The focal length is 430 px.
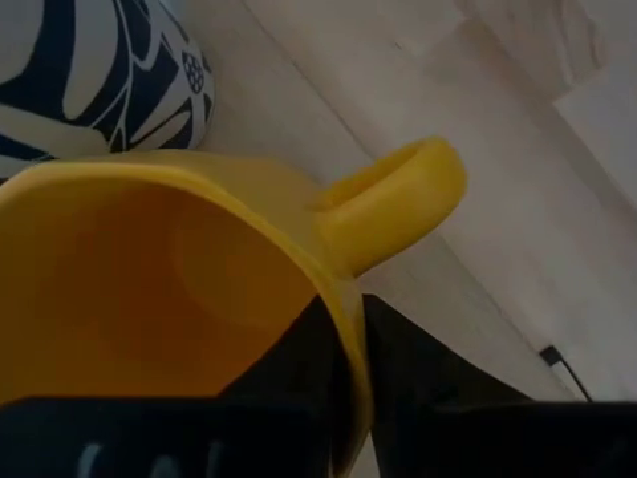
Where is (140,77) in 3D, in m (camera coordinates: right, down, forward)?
(-0.056, -0.051, 0.135)

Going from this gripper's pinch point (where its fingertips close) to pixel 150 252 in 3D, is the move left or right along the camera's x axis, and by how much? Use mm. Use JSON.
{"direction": "left", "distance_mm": 67}

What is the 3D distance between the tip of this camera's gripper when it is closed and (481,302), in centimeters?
7.1

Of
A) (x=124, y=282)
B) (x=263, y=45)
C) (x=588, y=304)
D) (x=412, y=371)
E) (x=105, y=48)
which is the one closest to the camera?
(x=412, y=371)

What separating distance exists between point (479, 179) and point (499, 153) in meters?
0.021

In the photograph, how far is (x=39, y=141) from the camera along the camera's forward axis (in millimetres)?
116

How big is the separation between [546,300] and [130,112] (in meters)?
0.271

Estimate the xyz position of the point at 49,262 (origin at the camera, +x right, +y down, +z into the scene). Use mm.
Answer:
(-73, 6, 114)

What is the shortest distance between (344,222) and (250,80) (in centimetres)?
11.4

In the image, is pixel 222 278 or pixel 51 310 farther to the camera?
pixel 222 278

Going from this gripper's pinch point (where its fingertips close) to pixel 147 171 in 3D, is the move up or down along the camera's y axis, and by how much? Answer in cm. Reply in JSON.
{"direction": "up", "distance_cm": 3.3}

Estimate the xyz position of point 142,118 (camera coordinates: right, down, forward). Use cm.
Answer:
(-5.9, -4.0, 14.4)

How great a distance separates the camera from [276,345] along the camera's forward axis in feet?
0.249

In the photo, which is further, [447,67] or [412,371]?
[447,67]

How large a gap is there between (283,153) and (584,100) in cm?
21.4

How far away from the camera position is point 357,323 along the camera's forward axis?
0.280 ft

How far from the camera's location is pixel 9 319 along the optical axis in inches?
4.29

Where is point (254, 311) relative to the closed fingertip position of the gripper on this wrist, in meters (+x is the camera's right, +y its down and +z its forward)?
(-0.033, 0.007, 0.051)

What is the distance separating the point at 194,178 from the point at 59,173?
3.1 cm

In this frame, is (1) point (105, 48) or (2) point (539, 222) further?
(2) point (539, 222)

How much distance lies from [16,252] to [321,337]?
7.9 cm

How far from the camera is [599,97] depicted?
272mm

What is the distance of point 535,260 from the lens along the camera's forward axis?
0.287 meters

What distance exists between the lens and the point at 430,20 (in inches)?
11.72

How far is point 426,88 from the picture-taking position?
0.301m

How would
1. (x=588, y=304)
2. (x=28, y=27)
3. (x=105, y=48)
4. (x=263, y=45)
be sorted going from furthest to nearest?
(x=588, y=304) > (x=263, y=45) > (x=105, y=48) > (x=28, y=27)

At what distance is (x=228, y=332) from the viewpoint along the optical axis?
6.28 inches
